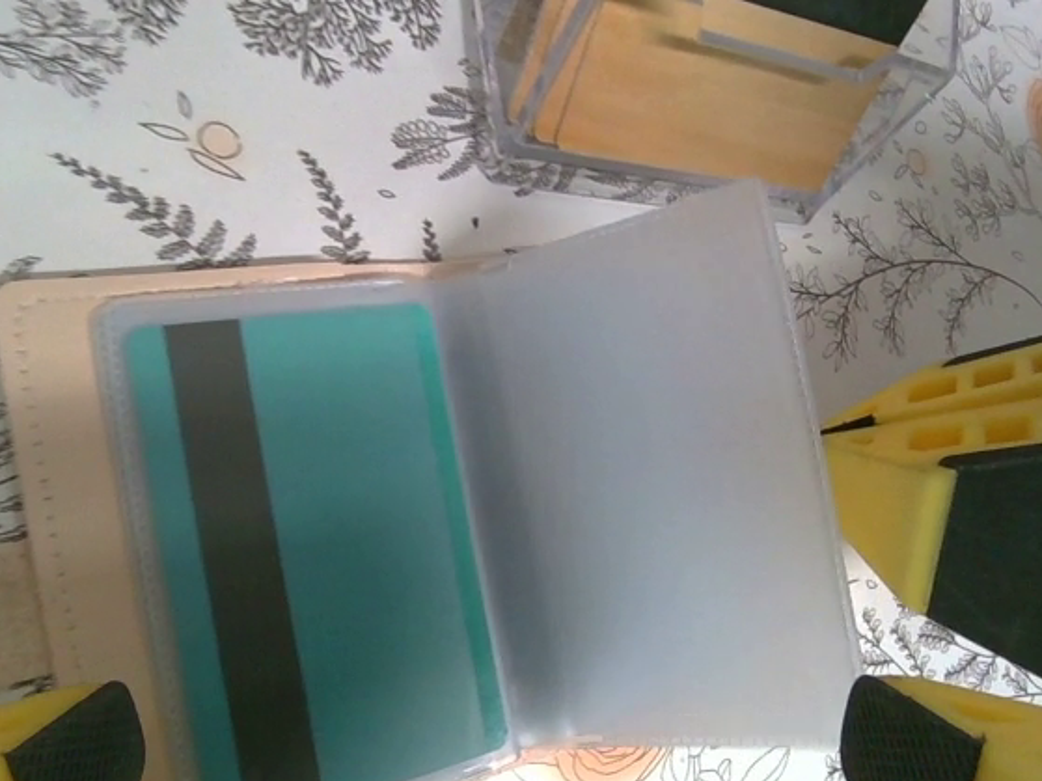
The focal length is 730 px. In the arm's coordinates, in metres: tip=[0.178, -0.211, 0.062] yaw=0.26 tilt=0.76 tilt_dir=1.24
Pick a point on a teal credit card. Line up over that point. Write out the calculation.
Teal credit card: pixel (323, 588)
Going straight down, the gripper lands at: (381, 673)
Gap right in the image ≈ -0.011 m
Gap up in the image ≈ 0.016 m
Image right, in the arm's axes = (cos(yaw), sin(yaw)) = (cos(0.26), sin(0.26)) = (0.966, 0.257)
Image up, in the arm's axes = (-sin(yaw), cos(yaw)) = (-0.257, 0.966)
Move = gap right × image right + gap up × image up = -0.011 × (0.966, 0.257) + 0.016 × (-0.257, 0.966) = (-0.015, 0.013) m
New position = tip + move = (0.178, -0.211) + (-0.015, 0.013) = (0.163, -0.198) m
Distance to move = √((-0.015)² + 0.013²) = 0.01985 m
Lined up to begin with (within 0.02 m)? 0.01985 < 0.02, so yes
